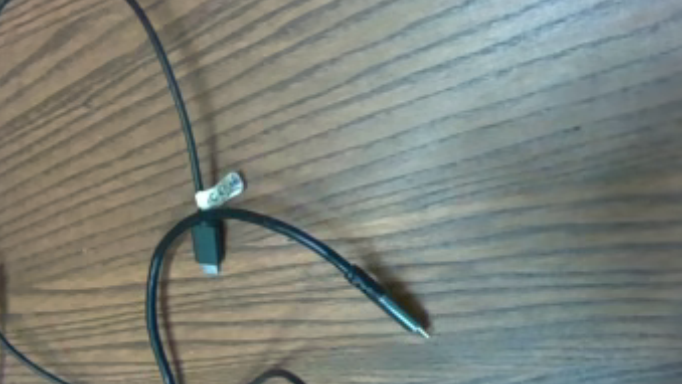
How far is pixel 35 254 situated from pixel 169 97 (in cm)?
12.3

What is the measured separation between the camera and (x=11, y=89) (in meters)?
0.325

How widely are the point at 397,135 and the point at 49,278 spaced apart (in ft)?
0.678

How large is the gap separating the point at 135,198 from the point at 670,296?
23.2 centimetres

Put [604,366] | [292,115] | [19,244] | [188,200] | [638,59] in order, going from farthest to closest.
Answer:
1. [19,244]
2. [188,200]
3. [292,115]
4. [604,366]
5. [638,59]

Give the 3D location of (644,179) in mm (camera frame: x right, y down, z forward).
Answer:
(106, -4, 232)

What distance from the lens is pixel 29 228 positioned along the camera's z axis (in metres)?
0.339

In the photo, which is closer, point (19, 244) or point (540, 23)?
point (540, 23)

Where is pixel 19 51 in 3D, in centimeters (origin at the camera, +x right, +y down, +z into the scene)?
(-15.9, -6.9, 32.0)

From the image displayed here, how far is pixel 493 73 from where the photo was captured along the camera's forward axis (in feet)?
0.799

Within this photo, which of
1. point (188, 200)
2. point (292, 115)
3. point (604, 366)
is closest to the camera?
point (604, 366)

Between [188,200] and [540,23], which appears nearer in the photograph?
[540,23]

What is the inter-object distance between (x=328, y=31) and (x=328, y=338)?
0.132 m

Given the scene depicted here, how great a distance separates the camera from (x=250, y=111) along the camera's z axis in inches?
11.06

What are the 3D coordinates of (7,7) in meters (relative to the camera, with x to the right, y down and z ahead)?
(-0.163, -0.090, 0.317)

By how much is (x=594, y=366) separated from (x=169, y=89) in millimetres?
212

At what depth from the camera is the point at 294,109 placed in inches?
10.77

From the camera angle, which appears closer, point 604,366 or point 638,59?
point 638,59

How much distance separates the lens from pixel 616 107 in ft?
0.759

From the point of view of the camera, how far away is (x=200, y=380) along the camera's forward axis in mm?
318

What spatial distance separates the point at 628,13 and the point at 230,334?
0.699ft

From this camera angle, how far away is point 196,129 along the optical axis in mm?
292

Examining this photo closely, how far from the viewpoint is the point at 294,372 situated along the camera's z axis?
29.7 centimetres
